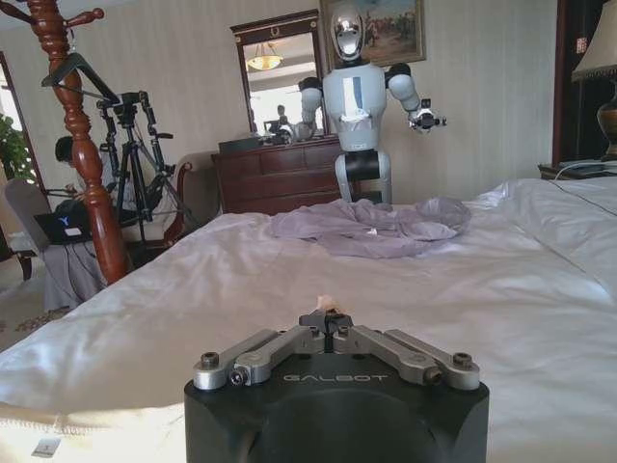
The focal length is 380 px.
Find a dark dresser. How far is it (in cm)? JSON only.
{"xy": [266, 178], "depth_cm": 306.6}
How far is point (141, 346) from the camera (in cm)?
59.4
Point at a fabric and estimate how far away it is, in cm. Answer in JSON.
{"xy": [362, 229], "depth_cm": 104.8}
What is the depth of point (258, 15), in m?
3.195
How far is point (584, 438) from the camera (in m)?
0.345
